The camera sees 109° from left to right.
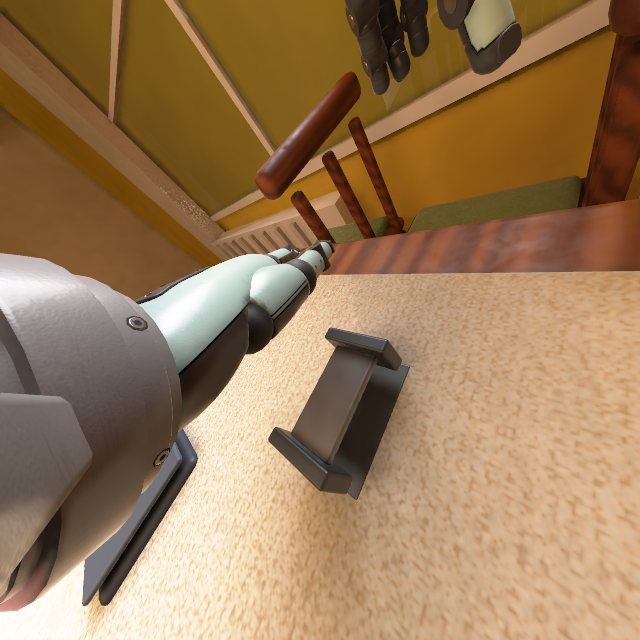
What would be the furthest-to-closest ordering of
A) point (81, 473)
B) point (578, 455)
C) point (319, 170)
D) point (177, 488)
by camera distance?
point (319, 170), point (177, 488), point (578, 455), point (81, 473)

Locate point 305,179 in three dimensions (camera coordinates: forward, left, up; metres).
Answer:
(1.283, 0.083, 0.799)

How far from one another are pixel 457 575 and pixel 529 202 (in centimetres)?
69.5

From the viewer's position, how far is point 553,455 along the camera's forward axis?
0.144 metres

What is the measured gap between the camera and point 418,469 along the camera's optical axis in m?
0.178

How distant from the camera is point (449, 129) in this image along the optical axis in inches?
31.22

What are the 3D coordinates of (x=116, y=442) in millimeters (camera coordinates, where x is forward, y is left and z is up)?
(37, 33, -20)

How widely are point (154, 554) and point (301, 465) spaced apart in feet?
0.917

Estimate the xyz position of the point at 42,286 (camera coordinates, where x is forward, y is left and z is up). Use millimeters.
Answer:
(37, 46, 6)

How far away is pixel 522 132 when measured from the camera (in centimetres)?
71.3

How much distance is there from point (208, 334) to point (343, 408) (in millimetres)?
150

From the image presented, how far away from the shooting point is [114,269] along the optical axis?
3216mm

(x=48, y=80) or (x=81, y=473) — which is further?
(x=48, y=80)

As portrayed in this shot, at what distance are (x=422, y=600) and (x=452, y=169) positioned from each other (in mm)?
1169

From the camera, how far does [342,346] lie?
0.227 m

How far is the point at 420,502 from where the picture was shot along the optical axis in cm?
16.7

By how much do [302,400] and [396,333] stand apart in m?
0.140

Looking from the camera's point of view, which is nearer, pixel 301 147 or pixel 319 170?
pixel 301 147

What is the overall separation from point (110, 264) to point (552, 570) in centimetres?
443.8

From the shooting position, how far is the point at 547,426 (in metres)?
0.152

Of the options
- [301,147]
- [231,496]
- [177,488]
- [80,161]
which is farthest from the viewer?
[80,161]

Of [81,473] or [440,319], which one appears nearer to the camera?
[81,473]

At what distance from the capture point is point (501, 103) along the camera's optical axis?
0.683 meters
